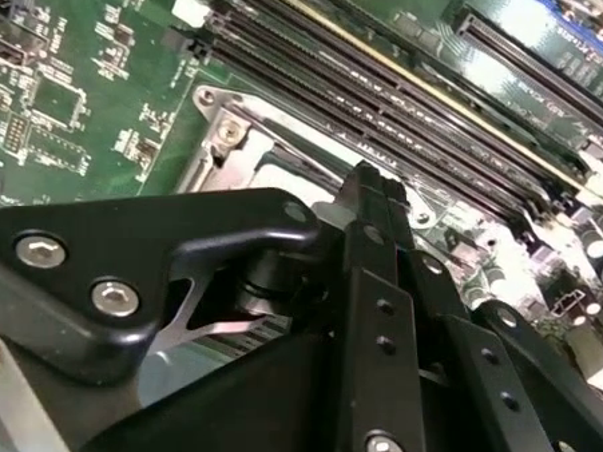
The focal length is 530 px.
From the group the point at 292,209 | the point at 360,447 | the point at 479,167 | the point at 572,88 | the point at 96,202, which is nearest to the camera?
the point at 360,447

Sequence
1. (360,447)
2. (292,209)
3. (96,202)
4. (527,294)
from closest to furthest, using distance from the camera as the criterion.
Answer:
1. (360,447)
2. (96,202)
3. (292,209)
4. (527,294)

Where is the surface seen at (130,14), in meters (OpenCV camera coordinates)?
(-0.055, -0.068, 0.174)

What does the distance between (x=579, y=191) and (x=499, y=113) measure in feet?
0.136

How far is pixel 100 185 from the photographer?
21.0 centimetres

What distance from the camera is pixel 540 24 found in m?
0.168

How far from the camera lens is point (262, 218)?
10.6 centimetres

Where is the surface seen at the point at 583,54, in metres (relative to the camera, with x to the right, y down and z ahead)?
(0.094, -0.057, 0.171)

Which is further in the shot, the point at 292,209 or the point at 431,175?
the point at 431,175

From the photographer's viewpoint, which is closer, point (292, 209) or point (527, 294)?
point (292, 209)

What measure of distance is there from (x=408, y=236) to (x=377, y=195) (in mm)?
17

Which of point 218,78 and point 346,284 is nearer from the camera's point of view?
point 346,284

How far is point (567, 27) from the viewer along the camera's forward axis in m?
0.167

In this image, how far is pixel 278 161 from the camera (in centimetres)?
19.4

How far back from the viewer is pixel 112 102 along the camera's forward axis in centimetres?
19.1

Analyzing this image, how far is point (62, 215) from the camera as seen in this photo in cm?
8.2

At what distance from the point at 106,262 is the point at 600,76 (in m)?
0.172

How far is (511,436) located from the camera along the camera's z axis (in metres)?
0.072

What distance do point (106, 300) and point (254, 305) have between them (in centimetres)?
4.1

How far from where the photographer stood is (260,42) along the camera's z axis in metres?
0.173

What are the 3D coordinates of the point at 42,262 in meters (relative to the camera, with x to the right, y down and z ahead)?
(-0.035, 0.005, 0.073)

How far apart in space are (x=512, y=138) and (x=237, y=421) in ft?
0.505

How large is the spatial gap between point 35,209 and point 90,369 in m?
0.027
